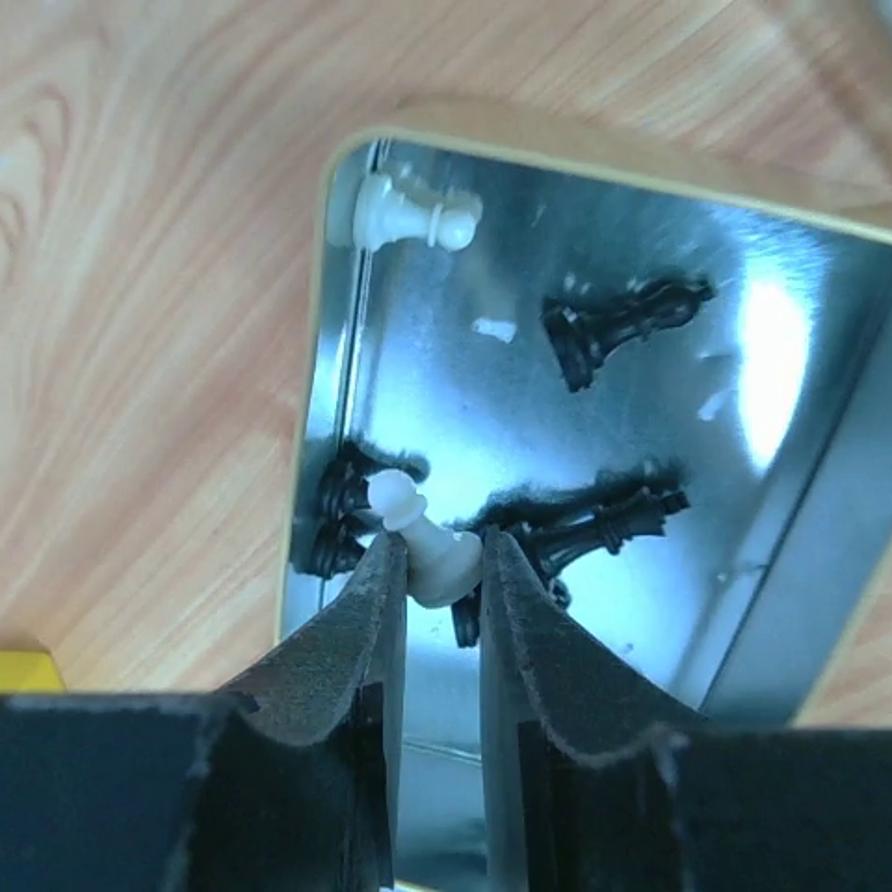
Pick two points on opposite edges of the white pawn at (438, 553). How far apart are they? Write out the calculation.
Real size ≈ 2.4 cm
Edge pixels: (405, 475), (459, 599)
Apparent size = √((459 − 405)² + (599 − 475)²) = 135 px
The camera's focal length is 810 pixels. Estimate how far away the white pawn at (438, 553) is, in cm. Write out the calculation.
Distance = focal length × real size / apparent size = 810 × 2.4 / 135 = 14.4 cm
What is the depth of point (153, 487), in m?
0.226
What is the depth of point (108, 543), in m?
0.238
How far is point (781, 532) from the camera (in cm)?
20.6
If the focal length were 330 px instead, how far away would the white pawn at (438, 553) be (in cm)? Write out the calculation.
Distance = focal length × real size / apparent size = 330 × 2.4 / 135 = 5.9 cm
